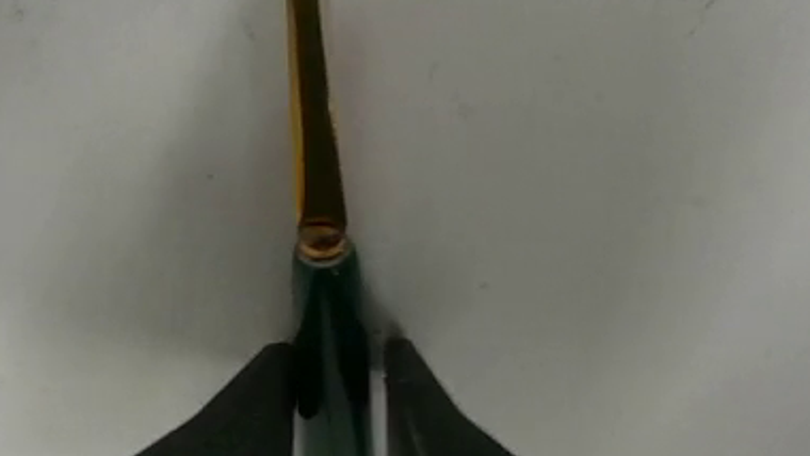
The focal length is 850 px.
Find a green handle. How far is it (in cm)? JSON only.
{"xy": [329, 297], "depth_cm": 13.0}
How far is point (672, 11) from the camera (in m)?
0.103
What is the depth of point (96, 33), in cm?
11.1
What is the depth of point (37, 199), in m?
0.131
